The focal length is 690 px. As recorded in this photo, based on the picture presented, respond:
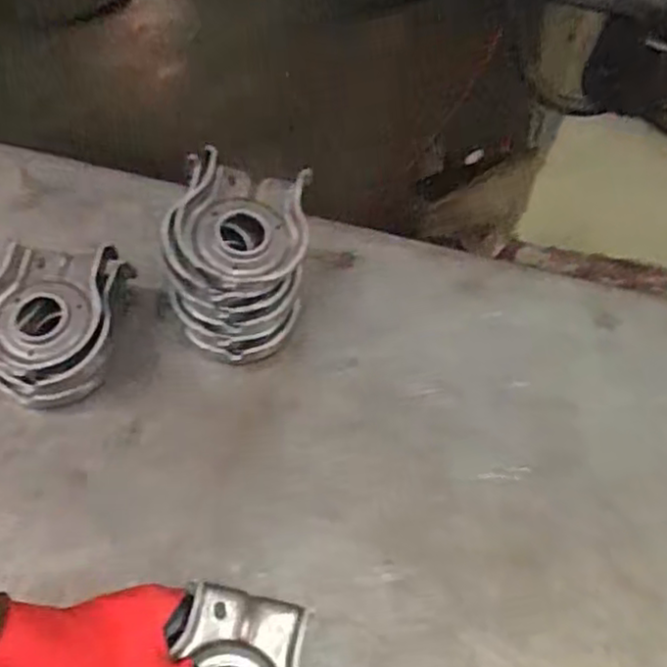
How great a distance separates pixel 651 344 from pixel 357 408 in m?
0.287

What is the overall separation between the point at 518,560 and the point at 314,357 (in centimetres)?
24.5

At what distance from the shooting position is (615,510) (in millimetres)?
560

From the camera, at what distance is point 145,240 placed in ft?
2.336

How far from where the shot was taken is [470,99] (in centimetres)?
61.3

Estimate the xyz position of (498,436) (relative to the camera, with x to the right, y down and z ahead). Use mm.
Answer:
(142, 89, 592)

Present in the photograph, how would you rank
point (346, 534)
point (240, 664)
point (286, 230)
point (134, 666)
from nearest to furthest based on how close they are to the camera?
point (134, 666), point (240, 664), point (346, 534), point (286, 230)

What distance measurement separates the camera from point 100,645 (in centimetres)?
39.8

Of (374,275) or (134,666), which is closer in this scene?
(134,666)

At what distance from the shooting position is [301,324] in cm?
64.2

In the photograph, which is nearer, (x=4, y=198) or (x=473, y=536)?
(x=473, y=536)

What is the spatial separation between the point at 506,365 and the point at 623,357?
0.364 ft

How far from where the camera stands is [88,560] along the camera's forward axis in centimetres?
52.0

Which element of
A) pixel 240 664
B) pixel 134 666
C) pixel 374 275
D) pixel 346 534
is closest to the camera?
pixel 134 666

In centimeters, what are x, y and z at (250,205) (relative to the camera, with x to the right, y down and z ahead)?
(-7.1, -11.0, 59.7)

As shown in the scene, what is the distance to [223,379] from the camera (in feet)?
2.043

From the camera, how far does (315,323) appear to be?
2.115 ft

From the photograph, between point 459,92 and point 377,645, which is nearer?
point 377,645

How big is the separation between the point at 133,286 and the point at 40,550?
249 mm

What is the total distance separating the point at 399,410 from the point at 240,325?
15.6 centimetres

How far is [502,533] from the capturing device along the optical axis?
21.60 inches

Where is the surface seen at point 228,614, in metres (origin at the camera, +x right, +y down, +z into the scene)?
(-0.074, 0.200, 0.493)
